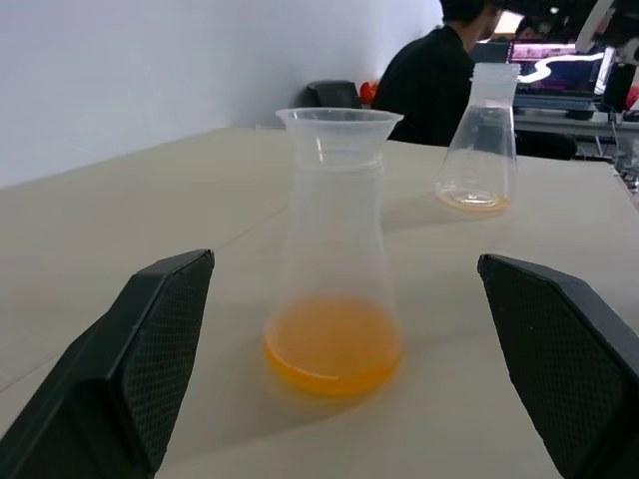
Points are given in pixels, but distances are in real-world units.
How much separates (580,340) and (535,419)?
0.022 meters

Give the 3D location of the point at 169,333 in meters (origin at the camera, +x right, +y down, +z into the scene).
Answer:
(-0.027, 0.017, 0.071)

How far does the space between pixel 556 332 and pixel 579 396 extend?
0.036 feet

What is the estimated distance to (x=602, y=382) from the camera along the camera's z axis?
60mm

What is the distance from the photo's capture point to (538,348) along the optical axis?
0.247ft

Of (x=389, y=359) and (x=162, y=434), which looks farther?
(x=389, y=359)

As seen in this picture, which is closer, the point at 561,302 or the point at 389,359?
the point at 561,302

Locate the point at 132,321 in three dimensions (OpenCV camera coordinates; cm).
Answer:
(-3.0, 1.3, 6.3)

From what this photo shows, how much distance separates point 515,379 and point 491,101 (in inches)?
14.38

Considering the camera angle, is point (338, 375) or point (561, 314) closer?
point (561, 314)

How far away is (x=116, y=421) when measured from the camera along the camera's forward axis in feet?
0.197

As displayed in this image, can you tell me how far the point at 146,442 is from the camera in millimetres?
64

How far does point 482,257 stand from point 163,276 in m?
0.078

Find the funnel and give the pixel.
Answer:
(339, 127)

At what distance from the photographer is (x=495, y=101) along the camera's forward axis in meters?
0.380

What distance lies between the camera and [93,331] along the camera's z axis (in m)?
0.062

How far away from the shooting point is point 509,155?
16.55 inches

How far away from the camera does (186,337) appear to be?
0.261 feet
